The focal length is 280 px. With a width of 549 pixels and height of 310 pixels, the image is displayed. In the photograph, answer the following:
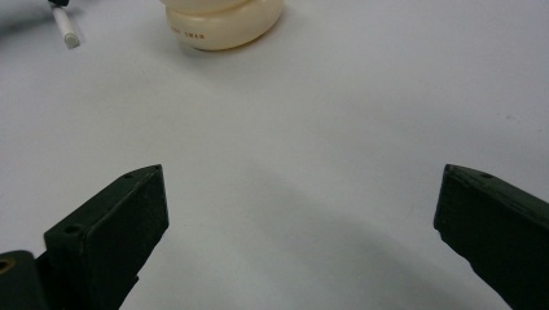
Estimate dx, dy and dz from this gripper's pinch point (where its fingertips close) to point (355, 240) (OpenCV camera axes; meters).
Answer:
(0.029, 0.034, 0.019)

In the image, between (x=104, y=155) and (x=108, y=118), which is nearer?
(x=104, y=155)

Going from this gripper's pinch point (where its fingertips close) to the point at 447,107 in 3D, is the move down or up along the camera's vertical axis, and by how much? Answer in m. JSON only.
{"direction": "up", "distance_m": 0.034}

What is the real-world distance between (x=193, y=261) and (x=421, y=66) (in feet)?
0.61

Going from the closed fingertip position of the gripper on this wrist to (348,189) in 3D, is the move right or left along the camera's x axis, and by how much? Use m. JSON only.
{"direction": "right", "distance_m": 0.030}

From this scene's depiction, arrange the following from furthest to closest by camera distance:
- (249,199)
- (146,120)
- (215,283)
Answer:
(146,120), (249,199), (215,283)

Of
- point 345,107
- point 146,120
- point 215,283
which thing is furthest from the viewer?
point 146,120

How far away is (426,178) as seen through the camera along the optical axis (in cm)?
14.3

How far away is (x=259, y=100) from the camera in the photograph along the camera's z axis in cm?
19.5

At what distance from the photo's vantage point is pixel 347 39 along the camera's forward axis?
217 millimetres

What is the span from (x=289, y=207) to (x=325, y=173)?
27 millimetres

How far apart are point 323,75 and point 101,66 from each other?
0.20 m

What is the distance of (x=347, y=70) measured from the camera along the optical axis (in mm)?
198

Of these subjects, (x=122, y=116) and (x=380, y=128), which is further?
(x=122, y=116)

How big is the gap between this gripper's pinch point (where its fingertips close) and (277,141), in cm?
6.2

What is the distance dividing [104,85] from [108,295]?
0.731 feet

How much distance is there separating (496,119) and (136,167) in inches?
8.45

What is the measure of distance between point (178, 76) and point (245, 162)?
108 mm

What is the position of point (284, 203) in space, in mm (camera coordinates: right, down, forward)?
(5, 26, 148)

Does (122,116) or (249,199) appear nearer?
(249,199)

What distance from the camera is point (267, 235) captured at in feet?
0.46

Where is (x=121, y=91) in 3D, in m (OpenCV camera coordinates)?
(-0.125, -0.052, 0.228)

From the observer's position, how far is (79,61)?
0.873 ft

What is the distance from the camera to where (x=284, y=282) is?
0.13 metres

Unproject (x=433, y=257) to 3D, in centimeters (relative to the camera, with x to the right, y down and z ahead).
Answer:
(6.9, 4.5, 12.2)

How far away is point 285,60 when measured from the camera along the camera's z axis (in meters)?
0.21

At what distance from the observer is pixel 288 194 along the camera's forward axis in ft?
0.49
